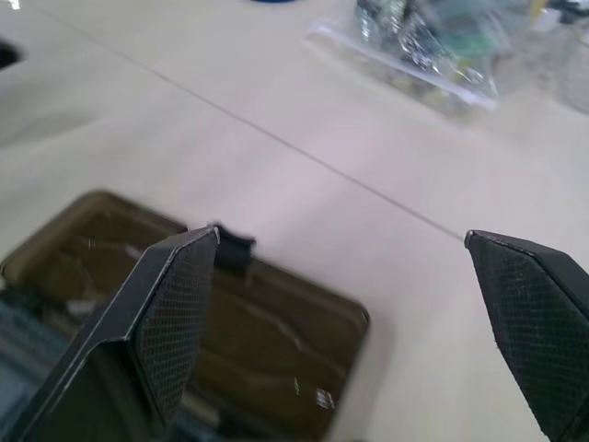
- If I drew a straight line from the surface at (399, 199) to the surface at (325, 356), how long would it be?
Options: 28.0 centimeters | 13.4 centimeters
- 13.4 centimeters
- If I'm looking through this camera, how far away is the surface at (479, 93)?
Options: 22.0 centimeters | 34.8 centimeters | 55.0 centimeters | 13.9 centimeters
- 34.8 centimeters
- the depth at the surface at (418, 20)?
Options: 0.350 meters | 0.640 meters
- 0.350 meters
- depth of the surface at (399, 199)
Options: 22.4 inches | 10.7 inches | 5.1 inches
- 10.7 inches
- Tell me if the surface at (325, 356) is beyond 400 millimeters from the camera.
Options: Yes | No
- No
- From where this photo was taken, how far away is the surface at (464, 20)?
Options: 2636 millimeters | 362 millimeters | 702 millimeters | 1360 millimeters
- 362 millimeters
